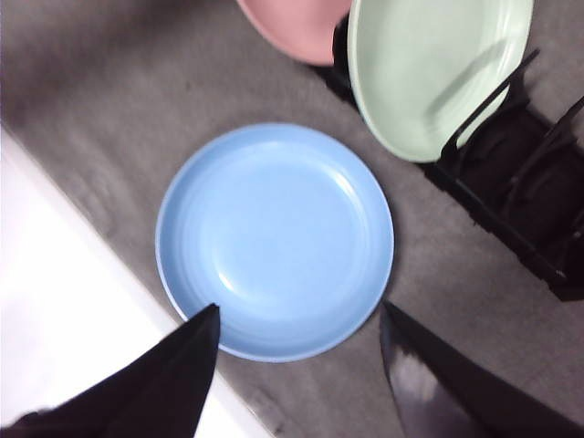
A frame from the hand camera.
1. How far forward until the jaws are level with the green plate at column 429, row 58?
0.278 m.
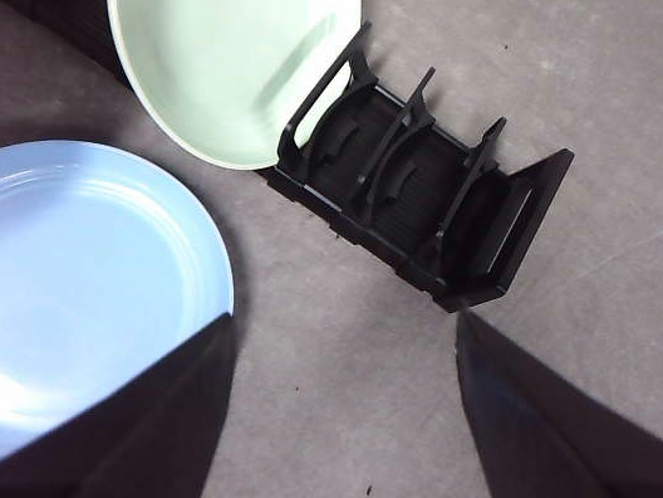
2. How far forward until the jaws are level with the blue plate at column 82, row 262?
0.209 m.
